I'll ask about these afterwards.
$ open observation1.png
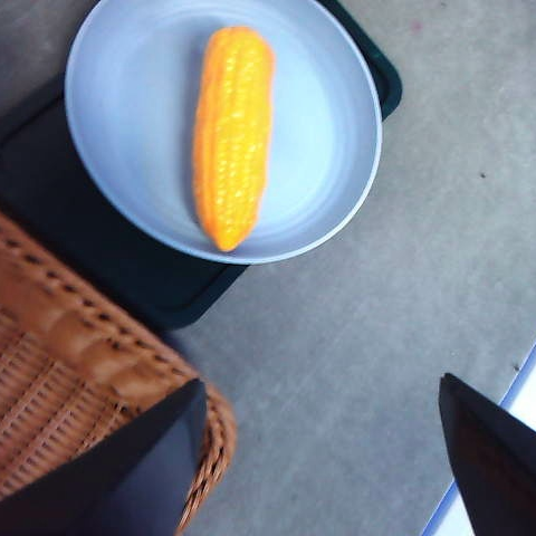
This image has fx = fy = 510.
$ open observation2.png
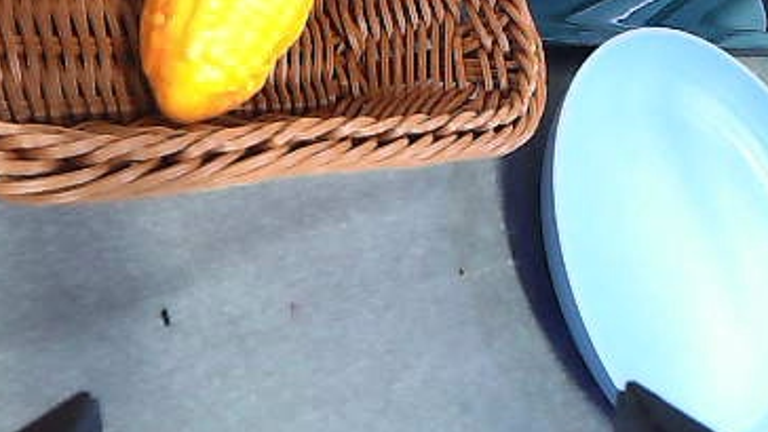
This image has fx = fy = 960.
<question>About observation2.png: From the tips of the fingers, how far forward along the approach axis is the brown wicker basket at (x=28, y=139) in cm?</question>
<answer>Roughly 9 centimeters ahead of the tips.</answer>
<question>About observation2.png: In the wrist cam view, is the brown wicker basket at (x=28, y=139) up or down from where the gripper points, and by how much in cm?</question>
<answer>1 centimeter up in the tool frame.</answer>
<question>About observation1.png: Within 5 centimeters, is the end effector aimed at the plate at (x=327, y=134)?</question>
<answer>Yep.</answer>
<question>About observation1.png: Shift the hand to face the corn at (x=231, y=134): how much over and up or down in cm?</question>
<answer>The move is 6 centimeters to the left and 4 centimeters up.</answer>
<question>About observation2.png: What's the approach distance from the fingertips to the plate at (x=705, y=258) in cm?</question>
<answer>Roughly 29 centimeters ahead of the tips.</answer>
